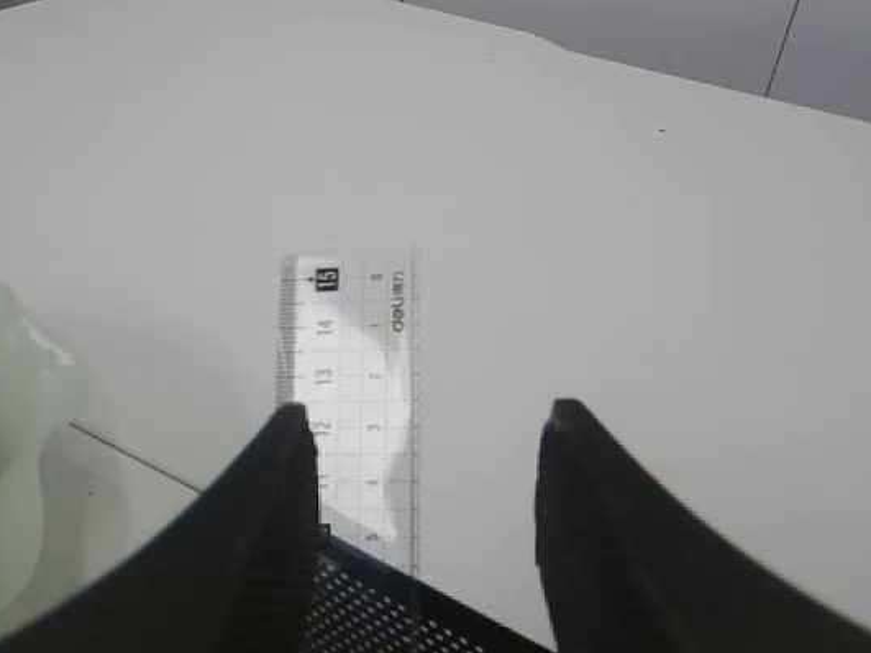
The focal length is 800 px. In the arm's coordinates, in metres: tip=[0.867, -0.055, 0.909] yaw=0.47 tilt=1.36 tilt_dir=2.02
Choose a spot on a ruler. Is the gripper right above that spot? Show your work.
Ruler: pixel (348, 348)
Spot straight below the gripper: (397, 608)
Error right in the picture ≈ -0.012 m
Error up in the picture ≈ 0.038 m
Picture right, in the arm's axes = (cos(yaw), sin(yaw)) = (cos(0.47), sin(0.47)) = (0.892, 0.453)
Picture up, in the arm's axes = (-sin(yaw), cos(yaw)) = (-0.453, 0.892)
Move = error right × picture right + error up × picture up = -0.012 × (0.892, 0.453) + 0.038 × (-0.453, 0.892) = (-0.028, 0.028) m
New position = tip + move = (0.867, -0.055) + (-0.028, 0.028) = (0.839, -0.027) m
Distance to move = √((-0.028)² + 0.028²) = 0.040 m
Lined up (within 0.02 m)? 0.040 ≥ 0.02, so no
